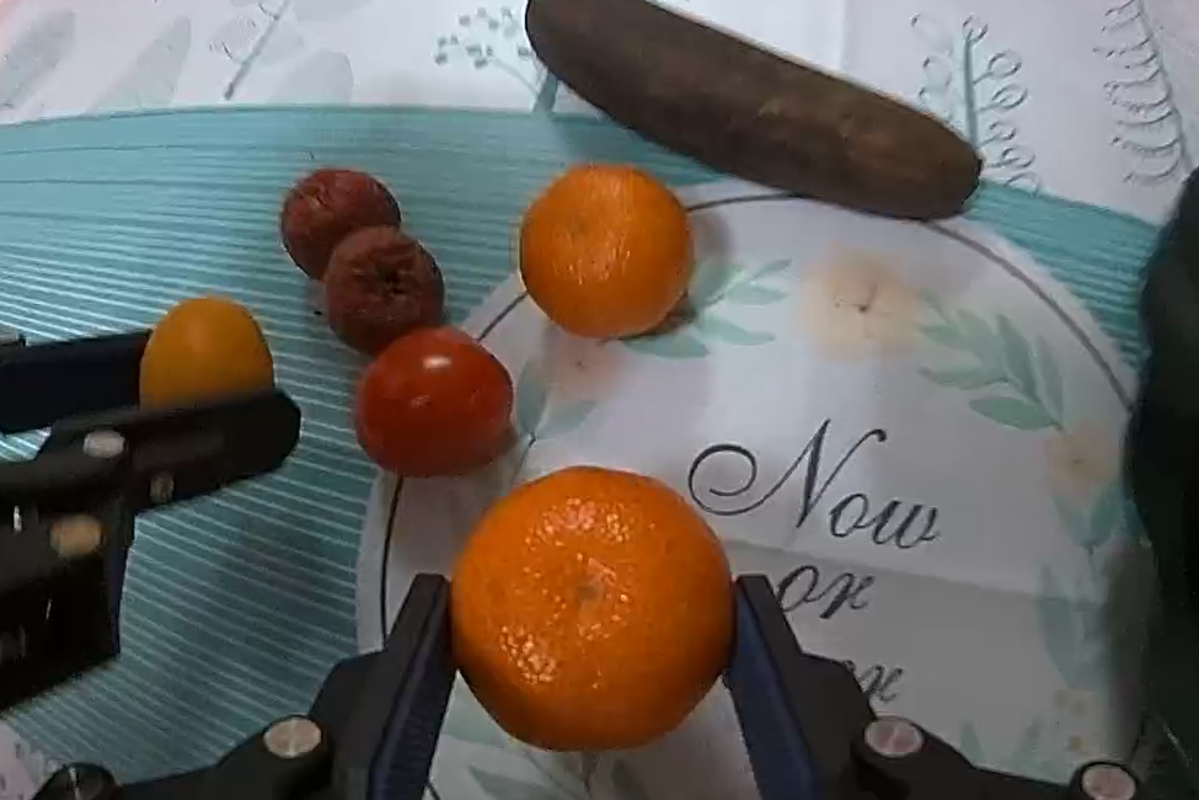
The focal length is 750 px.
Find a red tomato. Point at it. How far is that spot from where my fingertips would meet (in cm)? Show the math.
Where the fingertips would meet: at (595, 604), depth ≈ 12.9 cm
Red tomato: at (433, 403), depth ≈ 15.5 cm
Forward = object depth - fingertip depth = 15.5 - 12.9 = 2.6 cm
Right of the fingertips ≈ -3.4 cm
Down from the fingertips ≈ -3.5 cm
Total distance = √(forward² + right² + down²) = √(2.6² + (-3.4)² + (-3.5)²) = 5.5 cm
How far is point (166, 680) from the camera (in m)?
0.167
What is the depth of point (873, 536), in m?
0.155
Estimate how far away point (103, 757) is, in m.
0.161
